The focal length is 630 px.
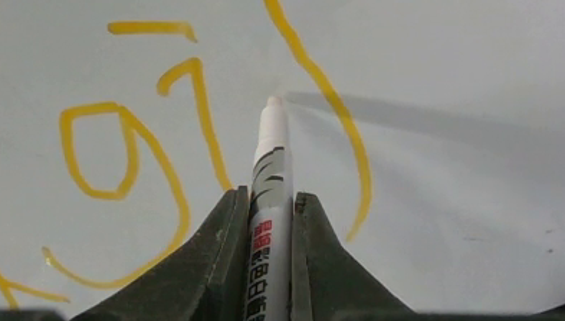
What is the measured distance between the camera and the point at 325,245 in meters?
0.107

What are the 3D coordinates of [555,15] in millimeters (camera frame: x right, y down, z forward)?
(76, -40, 169)

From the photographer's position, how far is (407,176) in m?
0.208

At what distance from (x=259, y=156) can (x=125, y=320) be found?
86 mm

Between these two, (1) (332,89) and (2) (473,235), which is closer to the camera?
(1) (332,89)

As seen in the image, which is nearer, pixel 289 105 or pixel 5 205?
pixel 289 105

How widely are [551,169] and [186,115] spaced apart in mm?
120

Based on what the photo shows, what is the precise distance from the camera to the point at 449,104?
7.46 inches

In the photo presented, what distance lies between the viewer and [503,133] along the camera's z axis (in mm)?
195

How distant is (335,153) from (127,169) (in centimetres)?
7.0

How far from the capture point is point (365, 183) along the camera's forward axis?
21.1 centimetres

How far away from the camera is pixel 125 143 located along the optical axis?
0.672 ft

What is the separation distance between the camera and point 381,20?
173mm

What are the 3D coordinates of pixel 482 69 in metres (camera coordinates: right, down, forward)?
(0.059, -0.027, 0.181)

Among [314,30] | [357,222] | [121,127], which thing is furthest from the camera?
[357,222]

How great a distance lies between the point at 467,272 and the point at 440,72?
0.090m

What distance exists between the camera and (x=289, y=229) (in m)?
0.118

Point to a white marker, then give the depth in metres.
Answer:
[269, 144], 0.160 metres
